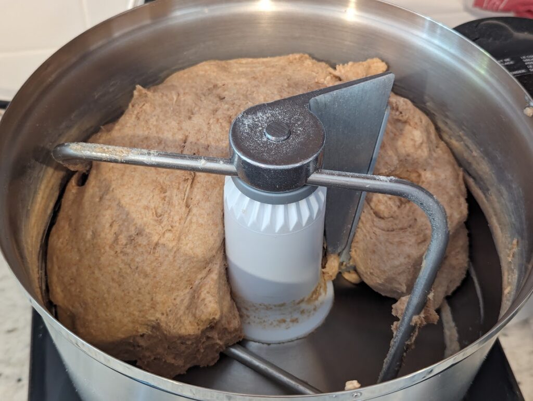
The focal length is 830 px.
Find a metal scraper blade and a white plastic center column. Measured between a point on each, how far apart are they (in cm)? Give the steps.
Metal scraper blade: pixel (351, 149), depth: about 47.7 cm
White plastic center column: pixel (276, 264), depth: about 45.4 cm
Gap across the image: about 7.8 cm
Depth gap = 47.7 - 45.4 = 2.3 cm
Total distance = sqrt(gap across the image^2 + depth gap^2) = sqrt(7.8^2 + 2.3^2) = 8.1 cm
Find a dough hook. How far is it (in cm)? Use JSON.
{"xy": [297, 163], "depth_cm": 39.0}
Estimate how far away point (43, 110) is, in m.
0.47
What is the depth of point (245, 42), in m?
0.54
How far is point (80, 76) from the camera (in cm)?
49.5
